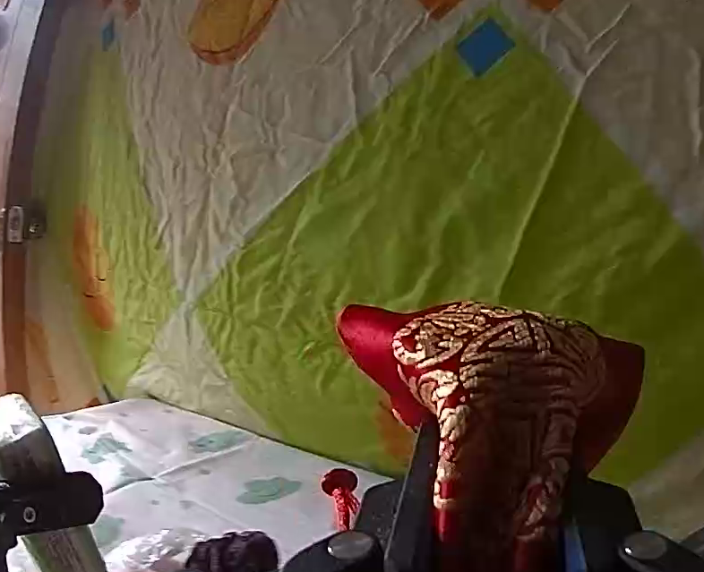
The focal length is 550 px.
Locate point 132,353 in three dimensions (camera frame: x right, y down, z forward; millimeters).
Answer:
(-297, 85, 690)

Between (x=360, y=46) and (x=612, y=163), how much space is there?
0.24 meters

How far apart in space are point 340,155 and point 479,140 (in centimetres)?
12.5

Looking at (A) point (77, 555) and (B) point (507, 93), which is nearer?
(A) point (77, 555)

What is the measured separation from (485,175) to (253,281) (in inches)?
9.59

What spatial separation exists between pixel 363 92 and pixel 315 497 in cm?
35.1

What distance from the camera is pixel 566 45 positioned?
35.7 cm

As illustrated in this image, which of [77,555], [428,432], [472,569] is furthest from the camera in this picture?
[77,555]

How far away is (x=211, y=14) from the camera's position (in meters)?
0.56

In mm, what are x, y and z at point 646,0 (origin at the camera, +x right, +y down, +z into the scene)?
(203, -216, 323)

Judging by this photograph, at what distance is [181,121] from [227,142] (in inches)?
3.52

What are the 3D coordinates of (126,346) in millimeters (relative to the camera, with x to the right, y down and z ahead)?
(-307, 77, 694)

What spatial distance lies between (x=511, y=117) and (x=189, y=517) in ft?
1.30

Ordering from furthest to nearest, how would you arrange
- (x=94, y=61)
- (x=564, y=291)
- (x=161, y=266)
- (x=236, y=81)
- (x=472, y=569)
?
1. (x=94, y=61)
2. (x=161, y=266)
3. (x=236, y=81)
4. (x=564, y=291)
5. (x=472, y=569)

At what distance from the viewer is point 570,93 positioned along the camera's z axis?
358 mm

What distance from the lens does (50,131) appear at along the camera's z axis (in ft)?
2.56

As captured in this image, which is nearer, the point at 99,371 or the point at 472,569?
the point at 472,569

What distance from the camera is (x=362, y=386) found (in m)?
0.47

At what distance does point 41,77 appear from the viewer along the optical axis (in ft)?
2.49

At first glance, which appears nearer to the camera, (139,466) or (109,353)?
(139,466)

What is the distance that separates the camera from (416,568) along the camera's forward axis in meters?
0.08

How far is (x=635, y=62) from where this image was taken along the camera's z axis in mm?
331

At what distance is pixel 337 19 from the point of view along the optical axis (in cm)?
46.7
